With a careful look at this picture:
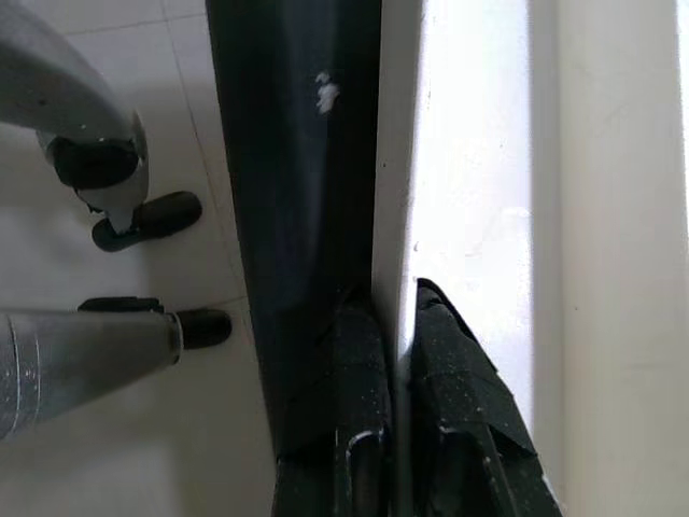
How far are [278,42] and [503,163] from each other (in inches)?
3.19

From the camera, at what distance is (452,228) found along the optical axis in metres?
0.13

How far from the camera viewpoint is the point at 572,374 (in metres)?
0.15

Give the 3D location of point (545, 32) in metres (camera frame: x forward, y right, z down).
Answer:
(0.156, 0.073, -0.079)

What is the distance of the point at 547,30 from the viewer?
0.511 feet

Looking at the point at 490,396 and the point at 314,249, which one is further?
the point at 314,249

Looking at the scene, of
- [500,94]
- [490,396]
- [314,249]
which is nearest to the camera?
[490,396]

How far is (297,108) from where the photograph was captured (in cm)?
11.3

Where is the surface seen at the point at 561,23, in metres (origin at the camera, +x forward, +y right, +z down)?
(0.157, 0.079, -0.083)

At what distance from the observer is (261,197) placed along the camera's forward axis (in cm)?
10.9

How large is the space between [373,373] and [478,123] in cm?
10.6

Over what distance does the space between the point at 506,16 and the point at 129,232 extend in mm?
647

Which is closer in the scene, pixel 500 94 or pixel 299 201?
pixel 299 201

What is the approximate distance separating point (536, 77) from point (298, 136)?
9.7 centimetres

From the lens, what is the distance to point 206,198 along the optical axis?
29.05 inches

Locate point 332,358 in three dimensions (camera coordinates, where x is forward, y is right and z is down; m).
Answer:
(0.068, -0.002, 0.017)

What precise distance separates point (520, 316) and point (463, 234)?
3.3 cm

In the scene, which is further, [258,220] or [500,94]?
[500,94]

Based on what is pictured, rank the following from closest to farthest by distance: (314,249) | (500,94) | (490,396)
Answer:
(490,396) → (314,249) → (500,94)

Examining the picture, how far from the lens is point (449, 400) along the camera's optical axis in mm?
63

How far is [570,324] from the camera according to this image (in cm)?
14.6

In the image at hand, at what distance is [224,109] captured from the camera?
0.12m

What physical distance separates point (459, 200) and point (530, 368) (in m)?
0.06
